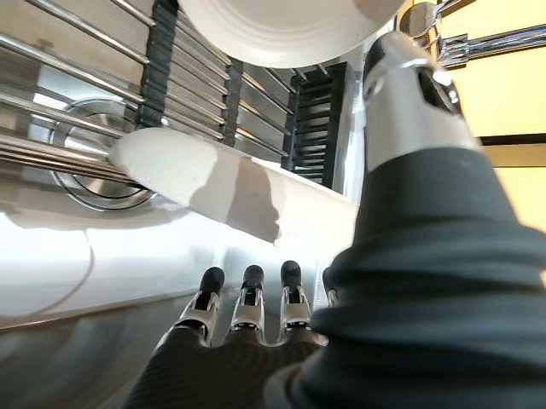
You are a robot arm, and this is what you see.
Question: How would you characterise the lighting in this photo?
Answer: The lighting is bright, producing strong reflections on the metal surfaces and distinct shadows.

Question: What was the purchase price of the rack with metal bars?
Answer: The price of the rack cannot be determined from the photo.

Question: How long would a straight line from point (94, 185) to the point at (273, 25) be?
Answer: 28.9 cm

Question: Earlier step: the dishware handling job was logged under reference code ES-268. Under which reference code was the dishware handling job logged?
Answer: Reference code ES-268.

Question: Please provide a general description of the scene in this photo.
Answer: The photo looks into a shiny metal sink, with a rack of metal bars and black strips lying across part of it. Smooth white dishware is in view near the rack, and a round drain fitting is visible beneath the bars. Black and silver robotic fingers occupy the foreground, and a yellow area appears at the right edge.

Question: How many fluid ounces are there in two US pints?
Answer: Two US pints are equal to 32 US fluid ounces.

